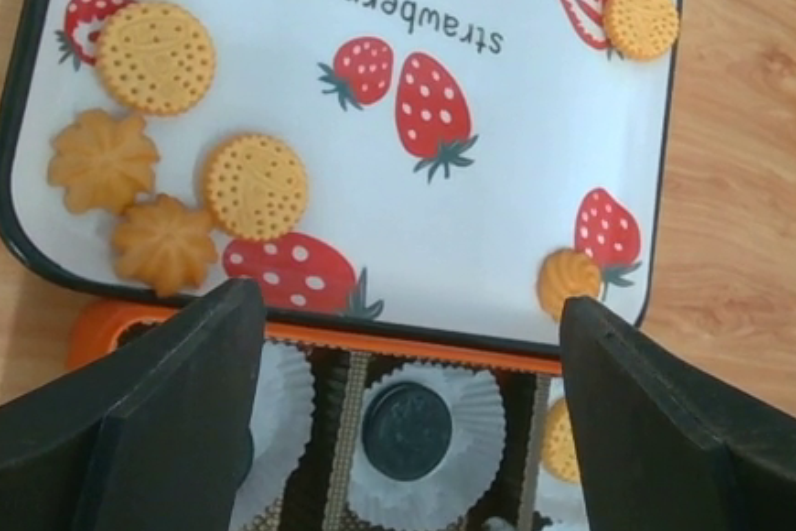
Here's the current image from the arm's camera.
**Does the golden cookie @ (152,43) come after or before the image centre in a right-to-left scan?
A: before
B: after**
B

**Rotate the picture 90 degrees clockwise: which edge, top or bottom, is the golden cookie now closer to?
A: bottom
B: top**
B

